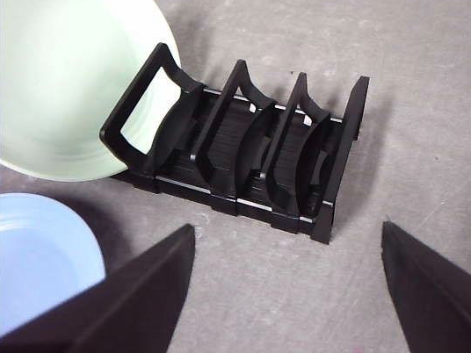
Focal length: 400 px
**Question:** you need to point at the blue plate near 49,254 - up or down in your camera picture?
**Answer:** down

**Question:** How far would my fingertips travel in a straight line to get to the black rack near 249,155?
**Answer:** 23.6 cm

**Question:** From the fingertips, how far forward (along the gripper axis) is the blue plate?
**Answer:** 17.0 cm

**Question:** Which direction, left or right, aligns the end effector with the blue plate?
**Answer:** left

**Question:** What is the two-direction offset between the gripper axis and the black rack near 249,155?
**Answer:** left 3.4 cm, down 6.9 cm

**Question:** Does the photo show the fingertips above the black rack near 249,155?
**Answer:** no

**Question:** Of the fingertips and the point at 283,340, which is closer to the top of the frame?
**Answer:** the fingertips

